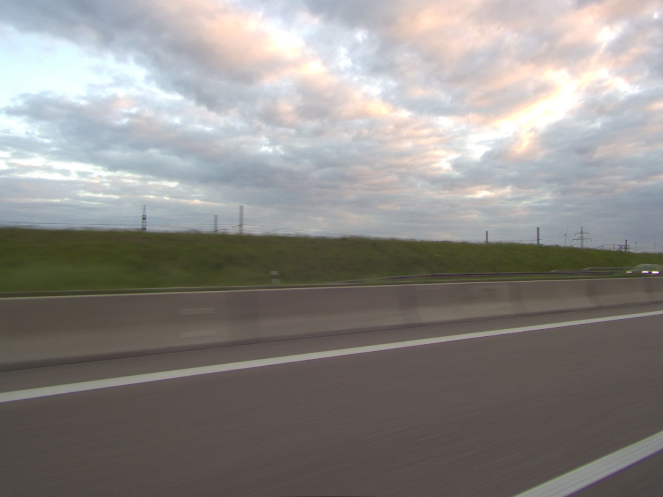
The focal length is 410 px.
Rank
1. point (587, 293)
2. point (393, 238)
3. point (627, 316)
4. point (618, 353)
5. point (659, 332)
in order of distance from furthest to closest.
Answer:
point (393, 238) > point (587, 293) > point (627, 316) > point (659, 332) > point (618, 353)

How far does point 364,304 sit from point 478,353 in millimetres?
2263

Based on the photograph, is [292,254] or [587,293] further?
[292,254]

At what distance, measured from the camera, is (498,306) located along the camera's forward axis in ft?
32.2

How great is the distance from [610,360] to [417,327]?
10.7 ft

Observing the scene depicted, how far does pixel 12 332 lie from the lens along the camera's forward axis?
5.12 meters

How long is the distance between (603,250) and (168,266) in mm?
61930

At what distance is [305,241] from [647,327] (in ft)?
92.7

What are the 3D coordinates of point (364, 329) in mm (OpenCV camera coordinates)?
(621, 1469, 7643)

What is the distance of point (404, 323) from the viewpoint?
26.8 feet

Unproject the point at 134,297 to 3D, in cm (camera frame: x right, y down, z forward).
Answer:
(-325, 77, 675)

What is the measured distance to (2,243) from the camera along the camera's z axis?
80.0 ft

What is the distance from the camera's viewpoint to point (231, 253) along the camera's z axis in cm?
3054

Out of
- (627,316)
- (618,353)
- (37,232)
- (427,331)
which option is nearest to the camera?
(618,353)

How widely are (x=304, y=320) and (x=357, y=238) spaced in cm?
3245

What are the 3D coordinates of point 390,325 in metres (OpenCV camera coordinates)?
(1.16, 1.46, 8.04)

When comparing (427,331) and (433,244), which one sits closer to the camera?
(427,331)

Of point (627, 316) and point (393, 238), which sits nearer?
point (627, 316)

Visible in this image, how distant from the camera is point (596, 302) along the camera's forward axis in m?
12.0

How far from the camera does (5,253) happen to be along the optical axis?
23.6 meters

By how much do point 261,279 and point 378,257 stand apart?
1258cm

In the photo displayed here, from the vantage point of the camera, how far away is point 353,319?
7.70m

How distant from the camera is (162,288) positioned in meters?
7.42
